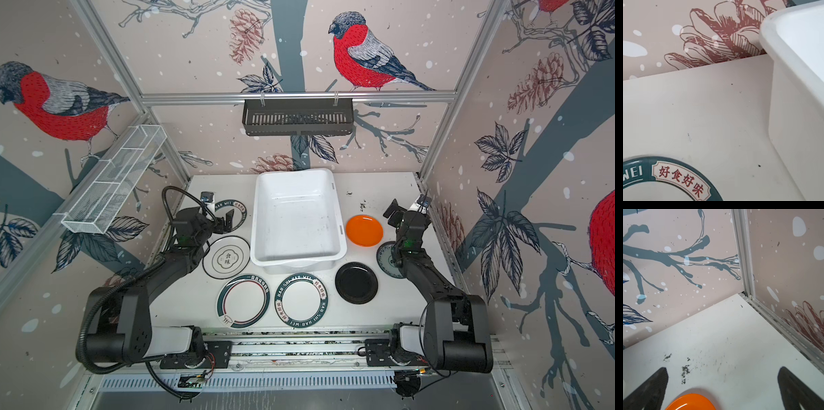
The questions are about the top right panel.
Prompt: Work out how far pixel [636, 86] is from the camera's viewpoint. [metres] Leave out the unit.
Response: 0.419

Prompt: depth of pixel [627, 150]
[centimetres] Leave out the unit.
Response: 32.6

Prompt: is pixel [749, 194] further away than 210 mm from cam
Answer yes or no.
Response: yes

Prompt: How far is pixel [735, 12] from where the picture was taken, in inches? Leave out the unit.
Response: 17.7

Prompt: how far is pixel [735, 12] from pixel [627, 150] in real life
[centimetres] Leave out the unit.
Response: 27.7

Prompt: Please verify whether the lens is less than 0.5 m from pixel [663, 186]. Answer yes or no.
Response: yes

